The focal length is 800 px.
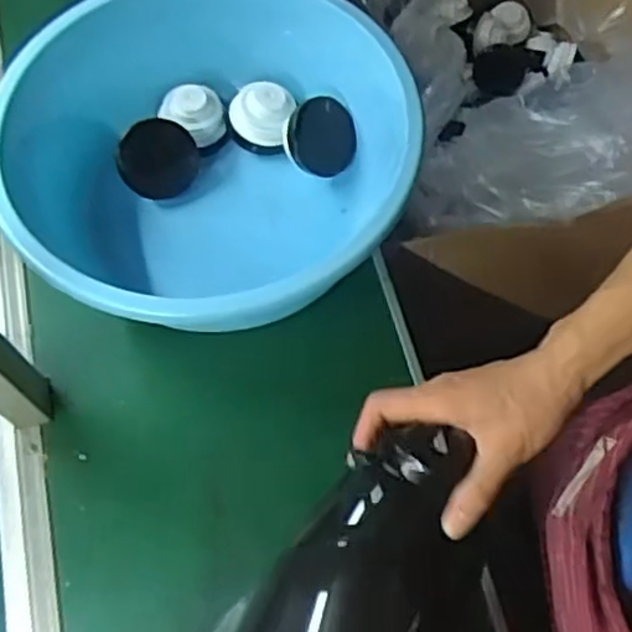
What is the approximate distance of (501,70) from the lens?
45.61 inches

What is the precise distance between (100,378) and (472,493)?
0.364 meters

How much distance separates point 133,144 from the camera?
776 mm

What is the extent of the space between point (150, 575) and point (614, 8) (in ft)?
2.922

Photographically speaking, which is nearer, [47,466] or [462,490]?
[462,490]

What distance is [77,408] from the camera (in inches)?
28.13

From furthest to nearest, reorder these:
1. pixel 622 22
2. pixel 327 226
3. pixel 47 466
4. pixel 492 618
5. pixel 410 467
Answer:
pixel 622 22 > pixel 327 226 > pixel 47 466 > pixel 492 618 > pixel 410 467

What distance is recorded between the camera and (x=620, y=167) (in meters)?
0.723

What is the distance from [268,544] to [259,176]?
0.358 meters

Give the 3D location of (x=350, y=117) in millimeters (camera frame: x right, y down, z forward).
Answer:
(34, -197, 789)

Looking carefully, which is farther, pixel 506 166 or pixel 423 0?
pixel 423 0

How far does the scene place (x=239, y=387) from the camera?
0.722m

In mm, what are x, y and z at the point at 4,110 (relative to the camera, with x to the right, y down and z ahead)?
(-270, -178, 706)

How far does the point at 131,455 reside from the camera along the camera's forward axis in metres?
0.693

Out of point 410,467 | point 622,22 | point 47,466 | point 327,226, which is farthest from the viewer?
point 622,22

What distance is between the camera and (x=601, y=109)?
739 mm

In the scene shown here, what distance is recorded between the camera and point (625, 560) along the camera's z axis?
0.482m

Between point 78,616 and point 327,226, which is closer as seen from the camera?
point 78,616

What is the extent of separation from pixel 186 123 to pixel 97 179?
10.2 cm

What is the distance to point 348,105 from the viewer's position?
79.2cm

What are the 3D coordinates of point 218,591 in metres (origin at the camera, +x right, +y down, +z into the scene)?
(-0.077, 0.220, 0.654)

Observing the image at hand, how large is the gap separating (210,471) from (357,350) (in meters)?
0.168

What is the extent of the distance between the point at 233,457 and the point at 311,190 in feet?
0.903
